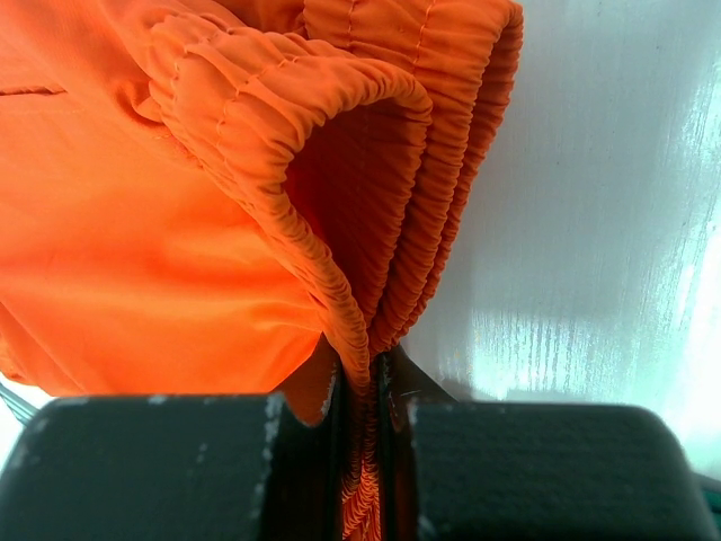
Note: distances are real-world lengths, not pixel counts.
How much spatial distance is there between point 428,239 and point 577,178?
0.144ft

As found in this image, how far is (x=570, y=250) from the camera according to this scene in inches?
5.07

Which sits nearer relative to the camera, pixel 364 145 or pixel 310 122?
pixel 310 122

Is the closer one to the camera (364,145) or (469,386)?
(364,145)

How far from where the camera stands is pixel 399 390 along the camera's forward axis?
0.094 meters

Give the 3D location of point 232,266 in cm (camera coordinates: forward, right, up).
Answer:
(17.7, -5.3, 0.5)

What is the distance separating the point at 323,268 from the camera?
0.100 metres

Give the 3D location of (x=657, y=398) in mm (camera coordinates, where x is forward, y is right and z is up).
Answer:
(142, 97, -39)

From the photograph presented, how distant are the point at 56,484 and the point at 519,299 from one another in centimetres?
13.5

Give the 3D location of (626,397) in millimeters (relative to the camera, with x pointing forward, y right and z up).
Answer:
(147, 90, -40)

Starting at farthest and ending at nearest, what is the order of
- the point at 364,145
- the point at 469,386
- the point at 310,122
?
the point at 469,386, the point at 364,145, the point at 310,122

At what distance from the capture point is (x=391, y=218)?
4.74 inches

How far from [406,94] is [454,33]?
19 millimetres

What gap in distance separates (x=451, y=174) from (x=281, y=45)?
0.053 metres

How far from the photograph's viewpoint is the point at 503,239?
138 millimetres

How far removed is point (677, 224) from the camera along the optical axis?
112 mm

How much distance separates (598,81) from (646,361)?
0.087 meters

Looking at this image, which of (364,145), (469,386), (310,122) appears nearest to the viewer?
(310,122)

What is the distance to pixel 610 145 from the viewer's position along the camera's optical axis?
11.1cm

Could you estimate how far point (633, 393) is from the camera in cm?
14.5

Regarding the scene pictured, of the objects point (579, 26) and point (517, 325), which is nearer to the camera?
point (579, 26)

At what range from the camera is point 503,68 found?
111 mm

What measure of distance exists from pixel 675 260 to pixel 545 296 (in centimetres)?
3.7
